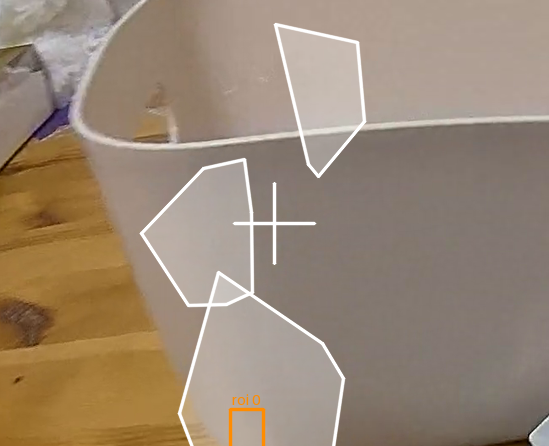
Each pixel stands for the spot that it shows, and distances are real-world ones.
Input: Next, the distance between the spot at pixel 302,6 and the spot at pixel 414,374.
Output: 20.0cm.
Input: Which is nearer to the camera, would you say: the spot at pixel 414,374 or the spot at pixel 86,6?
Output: The spot at pixel 414,374.
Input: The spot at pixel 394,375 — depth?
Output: 15.1cm.
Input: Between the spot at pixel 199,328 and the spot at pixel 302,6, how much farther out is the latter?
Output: 14.5cm.
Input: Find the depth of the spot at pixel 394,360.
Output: 14.7cm.
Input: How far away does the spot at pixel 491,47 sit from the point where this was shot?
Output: 30.2cm.
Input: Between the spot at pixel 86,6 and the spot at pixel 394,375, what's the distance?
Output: 48.1cm.
